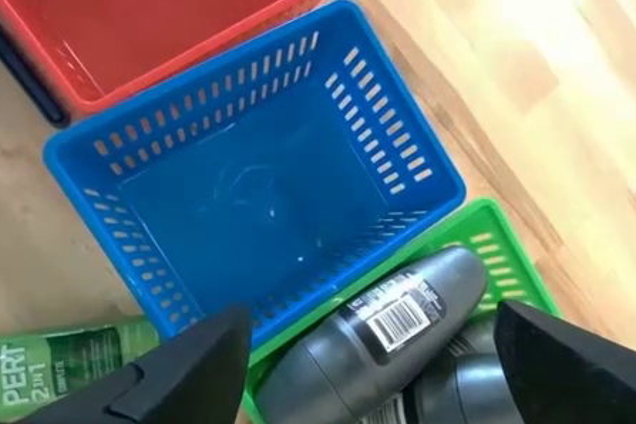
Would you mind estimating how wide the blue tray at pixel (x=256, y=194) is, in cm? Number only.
15.2
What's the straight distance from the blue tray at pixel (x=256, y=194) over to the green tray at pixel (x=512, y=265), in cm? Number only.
14.1
